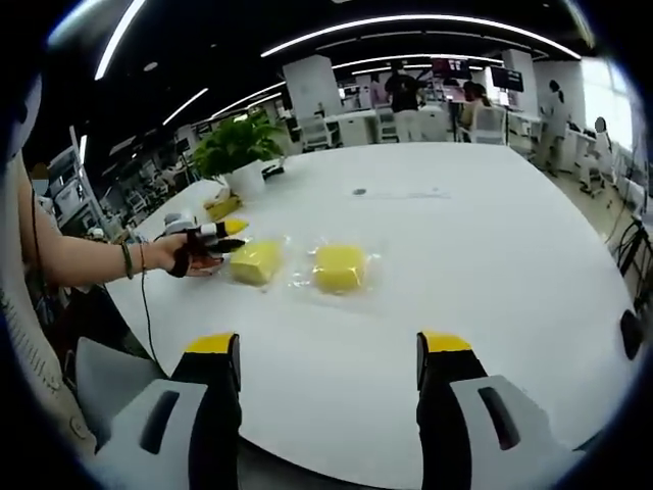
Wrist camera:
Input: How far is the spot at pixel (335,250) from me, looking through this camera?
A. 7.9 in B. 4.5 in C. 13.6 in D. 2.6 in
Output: C.
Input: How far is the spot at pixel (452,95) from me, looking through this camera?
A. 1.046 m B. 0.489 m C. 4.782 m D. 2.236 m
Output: D.
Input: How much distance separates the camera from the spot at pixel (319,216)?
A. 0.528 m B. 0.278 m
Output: A.
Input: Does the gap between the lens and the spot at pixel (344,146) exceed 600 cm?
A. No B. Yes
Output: A.
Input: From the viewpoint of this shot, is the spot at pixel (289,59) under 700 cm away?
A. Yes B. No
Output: A.
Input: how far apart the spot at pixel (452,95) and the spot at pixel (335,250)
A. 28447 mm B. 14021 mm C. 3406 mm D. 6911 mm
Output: C.
